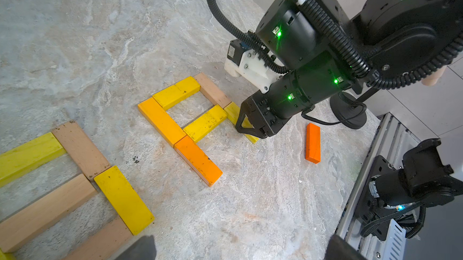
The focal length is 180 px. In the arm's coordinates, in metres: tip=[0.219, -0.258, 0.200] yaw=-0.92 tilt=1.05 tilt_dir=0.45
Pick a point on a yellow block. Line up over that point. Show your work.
Yellow block: at (133, 212)
Where the gripper would land: (195, 250)
Gap right in the image ≈ -0.085 m
Gap up in the image ≈ 0.040 m
Image right, in the arm's axes = (cos(yaw), sin(yaw)) = (cos(-0.92), sin(-0.92)) = (0.606, -0.796)
Image up, in the arm's axes = (-sin(yaw), cos(yaw)) = (0.796, 0.606)
Move = gap right · image right + gap up · image up = -0.085 · (0.606, -0.796) + 0.040 · (0.796, 0.606) = (-0.020, 0.092) m
Target = tip + move = (0.219, -0.258) + (-0.020, 0.092) = (0.199, -0.166) m
Distance to move = √((-0.020)² + 0.092²) = 0.094 m
Lined up to begin with (within 0.02 m)? 0.094 ≥ 0.02, so no
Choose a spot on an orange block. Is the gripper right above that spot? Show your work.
Orange block: at (209, 172)
Where the gripper would land: (195, 250)
Gap right in the image ≈ 0.006 m
Gap up in the image ≈ 0.102 m
Image right, in the arm's axes = (cos(yaw), sin(yaw)) = (cos(-0.92), sin(-0.92)) = (0.606, -0.796)
Image up, in the arm's axes = (-sin(yaw), cos(yaw)) = (0.796, 0.606)
Move = gap right · image right + gap up · image up = 0.006 · (0.606, -0.796) + 0.102 · (0.796, 0.606) = (0.085, 0.057) m
Target = tip + move = (0.219, -0.258) + (0.085, 0.057) = (0.304, -0.201) m
Distance to move = √(0.085² + 0.057²) = 0.102 m
Lined up (within 0.02 m)? 0.102 ≥ 0.02, so no
